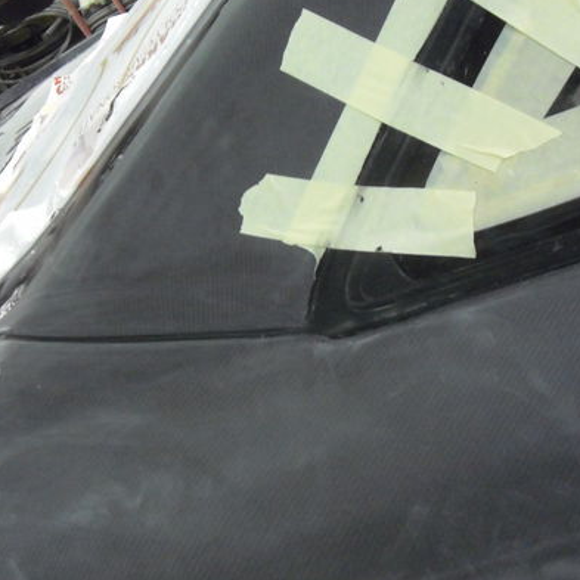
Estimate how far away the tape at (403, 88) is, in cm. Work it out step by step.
Opposite edges: (290, 33), (534, 149)
Real span ≈ 20.0 cm
Span in pixels = √((534 - 290)² + (149 - 33)²) = 270 px
Focal length ≈ 1010 px
Distance from the camera = focal length × real span / span in pixels = 1010 × 20.0 / 270 = 74.8 cm
